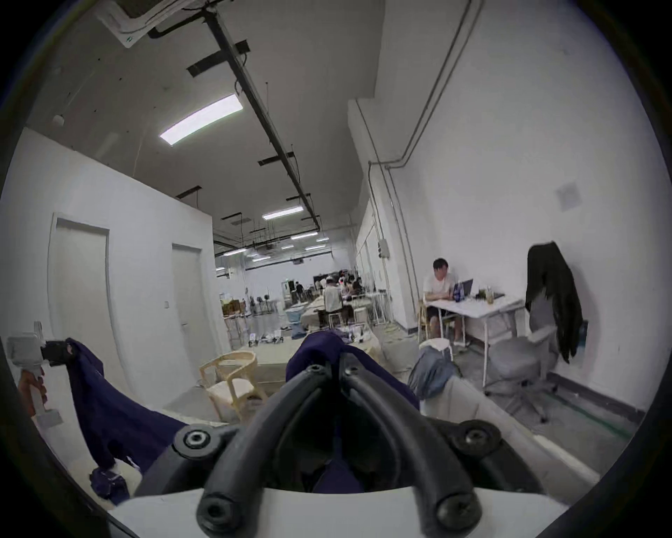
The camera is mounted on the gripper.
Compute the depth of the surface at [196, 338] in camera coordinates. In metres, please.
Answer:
2.66 m
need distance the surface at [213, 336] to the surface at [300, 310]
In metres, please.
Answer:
2.64 m
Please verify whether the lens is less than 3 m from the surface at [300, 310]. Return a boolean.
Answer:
false
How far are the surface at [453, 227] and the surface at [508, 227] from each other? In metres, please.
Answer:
1.04 m
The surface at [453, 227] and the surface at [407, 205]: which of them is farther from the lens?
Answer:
the surface at [407, 205]
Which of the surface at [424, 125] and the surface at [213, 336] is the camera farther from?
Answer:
the surface at [213, 336]
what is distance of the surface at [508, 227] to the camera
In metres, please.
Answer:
1.38 m
